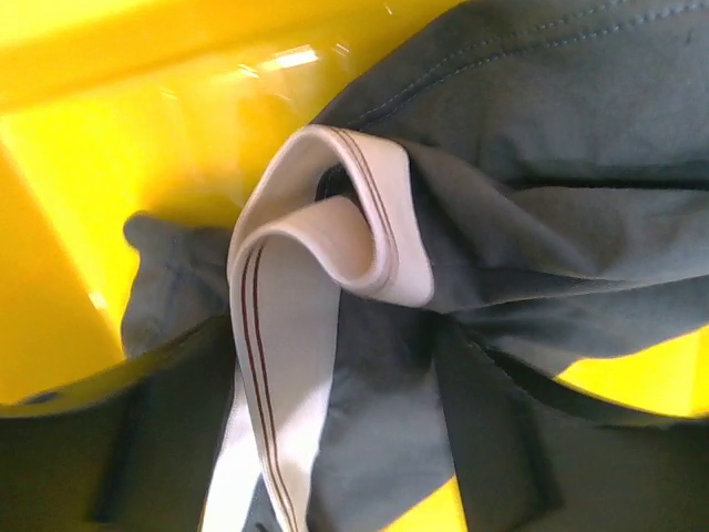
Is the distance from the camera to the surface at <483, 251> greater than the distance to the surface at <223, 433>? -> No
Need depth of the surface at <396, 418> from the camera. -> The camera is 14.1 cm from the surface at <396, 418>.
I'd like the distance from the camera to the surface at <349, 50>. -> Somewhere near 12.2 cm.
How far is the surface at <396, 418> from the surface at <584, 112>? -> It comes to 10.2 cm.
